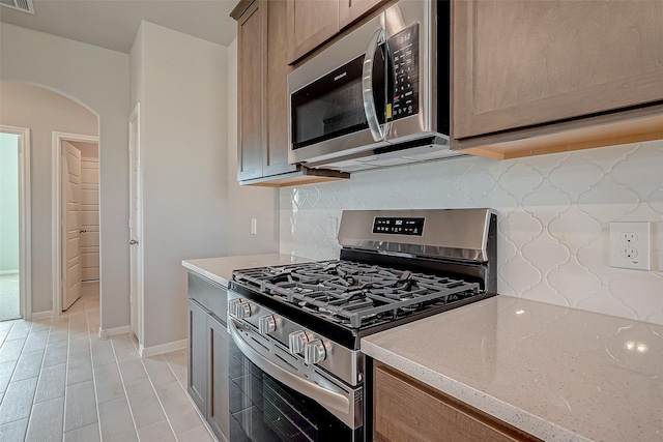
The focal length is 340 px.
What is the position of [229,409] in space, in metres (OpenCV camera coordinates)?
(-0.45, 0.84, 1.50)

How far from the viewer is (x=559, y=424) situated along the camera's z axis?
0.47 meters

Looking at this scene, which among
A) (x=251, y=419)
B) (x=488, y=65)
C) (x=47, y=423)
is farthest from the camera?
(x=47, y=423)

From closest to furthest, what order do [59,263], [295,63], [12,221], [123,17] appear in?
[295,63], [123,17], [59,263], [12,221]

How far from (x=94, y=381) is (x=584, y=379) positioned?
285 cm

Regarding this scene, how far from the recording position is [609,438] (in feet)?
1.42

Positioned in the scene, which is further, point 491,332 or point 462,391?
point 491,332

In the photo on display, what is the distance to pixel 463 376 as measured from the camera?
0.60m

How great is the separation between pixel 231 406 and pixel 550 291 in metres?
1.33

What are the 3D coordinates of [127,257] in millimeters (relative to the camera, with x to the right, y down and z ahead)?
(-1994, 355, 3301)

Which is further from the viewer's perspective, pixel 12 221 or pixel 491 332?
pixel 12 221

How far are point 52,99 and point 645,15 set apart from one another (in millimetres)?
4884

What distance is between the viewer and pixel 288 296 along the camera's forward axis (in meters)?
1.06

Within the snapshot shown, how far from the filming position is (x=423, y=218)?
1.35 metres

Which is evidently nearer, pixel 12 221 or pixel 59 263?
pixel 59 263

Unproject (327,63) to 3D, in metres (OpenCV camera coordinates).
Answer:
(-0.01, -0.61, 1.31)

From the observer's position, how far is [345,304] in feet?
3.00

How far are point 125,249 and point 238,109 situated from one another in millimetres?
2101

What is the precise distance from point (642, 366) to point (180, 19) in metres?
3.27

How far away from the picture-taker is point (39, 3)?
8.05 feet

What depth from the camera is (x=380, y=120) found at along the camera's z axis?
3.51ft

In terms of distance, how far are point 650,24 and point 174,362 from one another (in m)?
3.11

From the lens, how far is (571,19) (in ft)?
2.40
